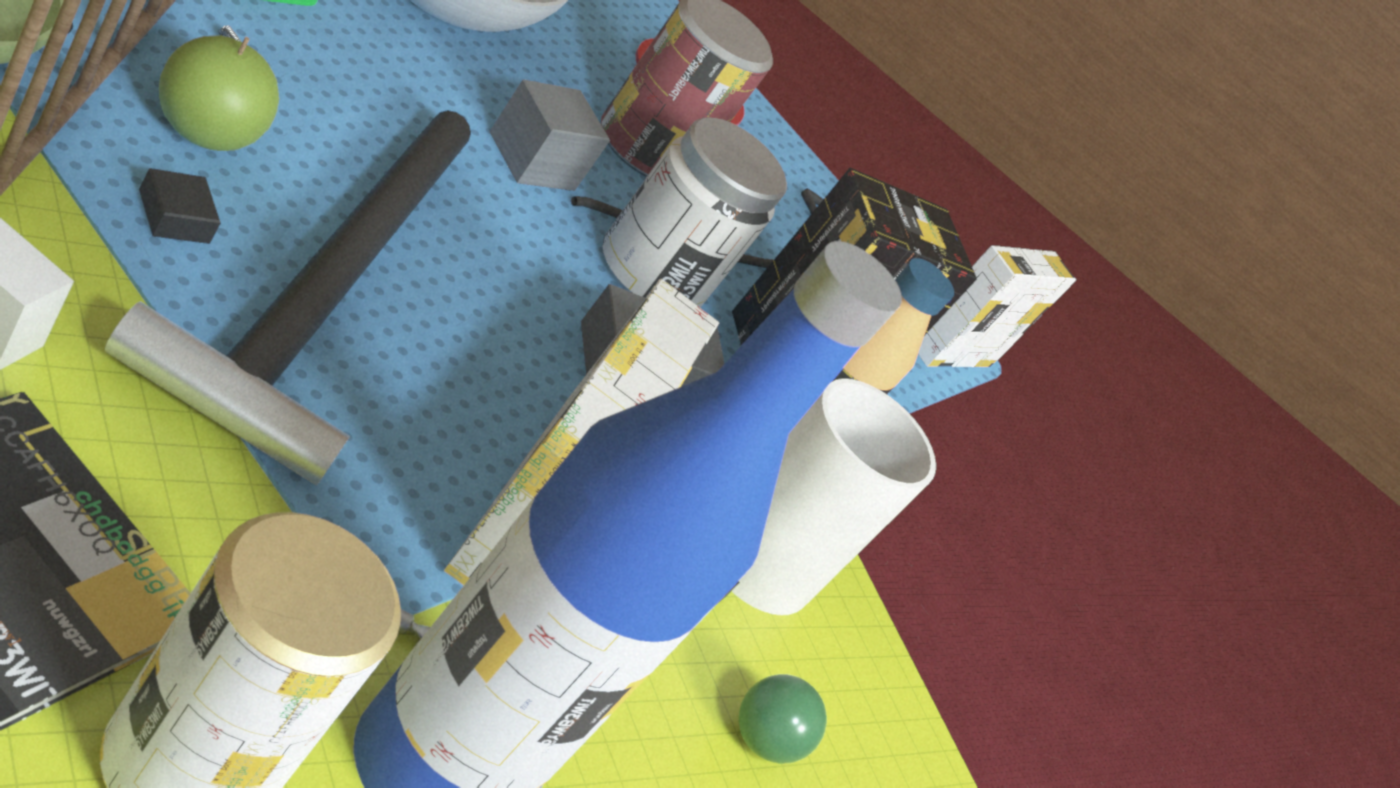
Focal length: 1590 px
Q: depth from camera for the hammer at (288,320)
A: Looks like 75.6 cm.
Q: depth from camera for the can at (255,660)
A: Looks like 51.2 cm.
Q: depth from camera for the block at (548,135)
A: Looks like 96.9 cm.
